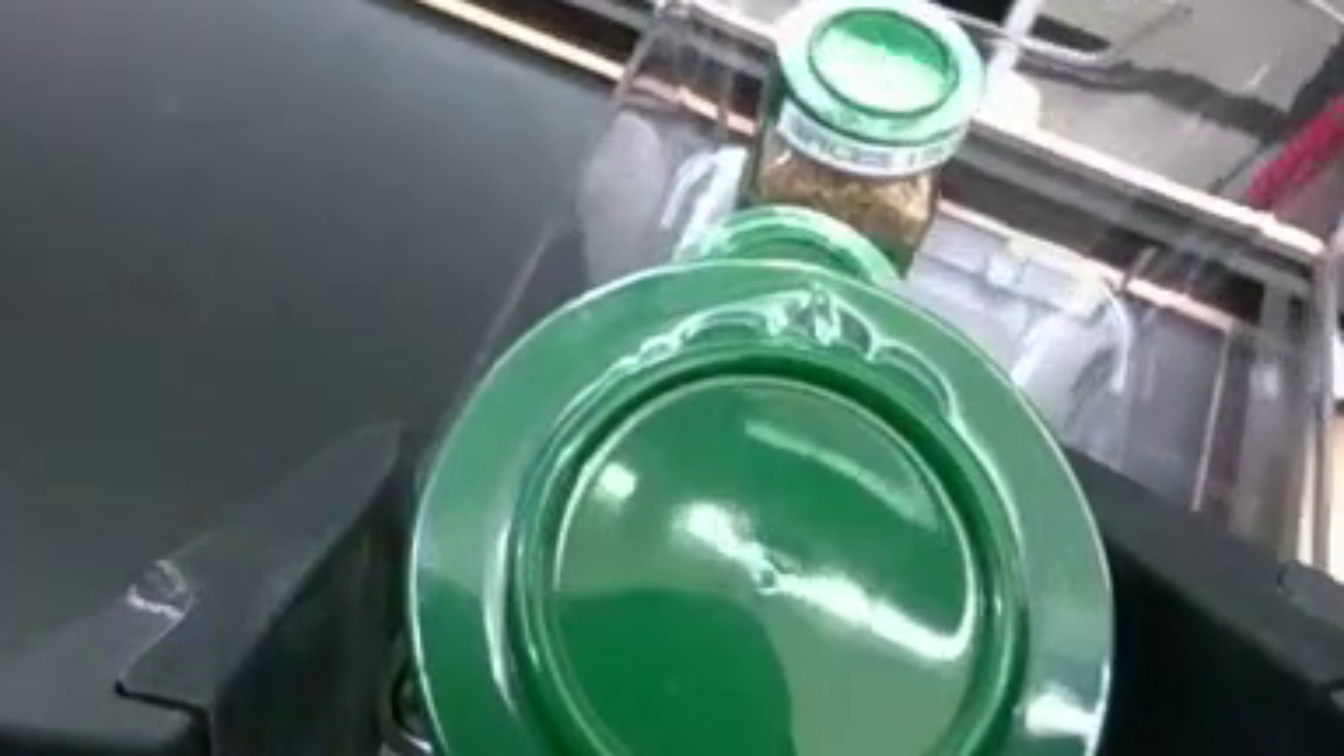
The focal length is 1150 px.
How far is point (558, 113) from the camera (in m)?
0.373
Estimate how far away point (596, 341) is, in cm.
8.2
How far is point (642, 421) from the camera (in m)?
0.078
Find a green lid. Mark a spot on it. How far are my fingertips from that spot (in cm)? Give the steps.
Where the fingertips would meet: pixel (716, 482), depth ~ 10.9 cm
Green lid: pixel (764, 554), depth ~ 7.4 cm
Forward = object depth - fingertip depth = 7.4 - 10.9 = -3.5 cm
Right of the fingertips ~ 0.0 cm
Down from the fingertips ~ -0.1 cm
Total distance = sqrt(forward**2 + right**2 + down**2) = sqrt((-3.5)**2 + 0.0**2 + (-0.1)**2) = 3.5 cm
